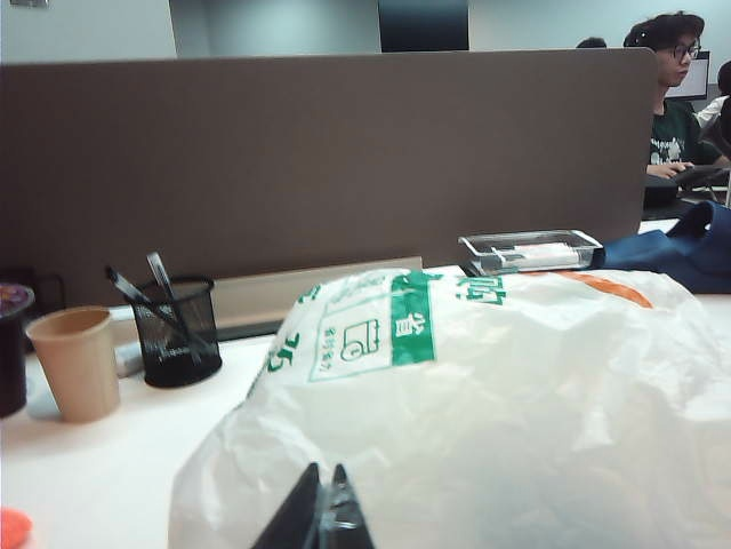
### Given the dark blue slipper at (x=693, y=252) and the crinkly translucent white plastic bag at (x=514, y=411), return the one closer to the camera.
The crinkly translucent white plastic bag

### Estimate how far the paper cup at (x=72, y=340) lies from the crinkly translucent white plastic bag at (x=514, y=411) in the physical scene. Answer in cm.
About 40.9 centimeters

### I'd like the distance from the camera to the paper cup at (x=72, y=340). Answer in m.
About 0.468 meters

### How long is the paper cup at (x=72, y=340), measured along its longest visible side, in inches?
About 4.4 inches

